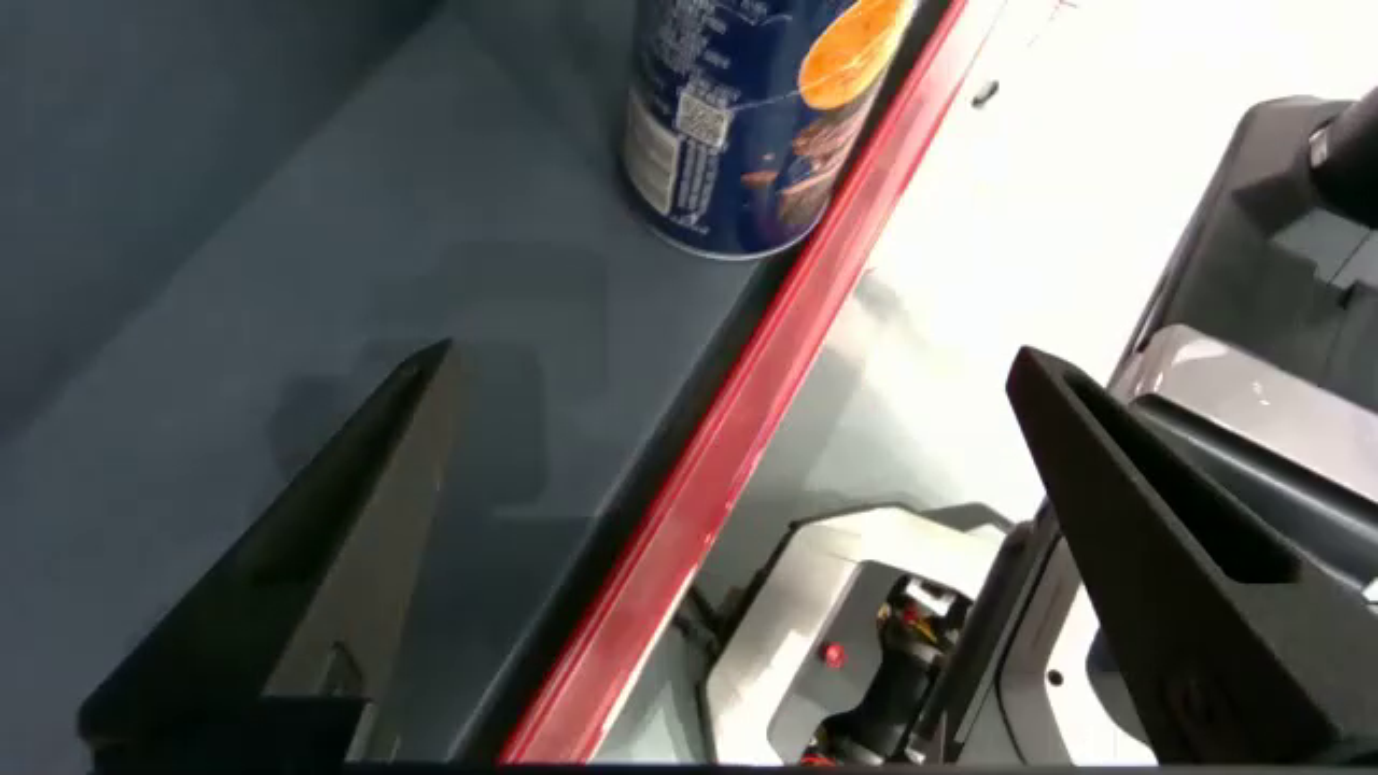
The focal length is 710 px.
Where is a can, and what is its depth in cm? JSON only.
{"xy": [758, 72], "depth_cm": 14.4}
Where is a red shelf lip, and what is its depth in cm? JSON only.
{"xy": [567, 720], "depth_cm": 17.2}
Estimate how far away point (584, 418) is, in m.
0.19
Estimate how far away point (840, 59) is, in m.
0.15
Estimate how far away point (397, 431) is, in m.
0.10
